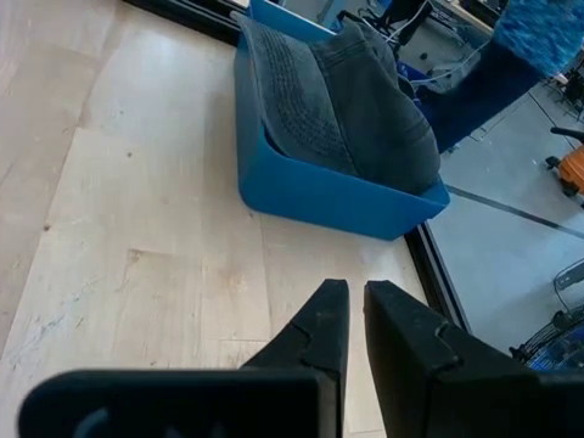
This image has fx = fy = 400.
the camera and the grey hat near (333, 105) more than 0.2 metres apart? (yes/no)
Yes.
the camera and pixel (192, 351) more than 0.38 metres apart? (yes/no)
No.
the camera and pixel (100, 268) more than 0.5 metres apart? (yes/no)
No.
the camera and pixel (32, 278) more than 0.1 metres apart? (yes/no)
Yes.
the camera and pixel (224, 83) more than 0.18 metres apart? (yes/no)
Yes.
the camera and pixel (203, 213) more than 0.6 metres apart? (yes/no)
No.
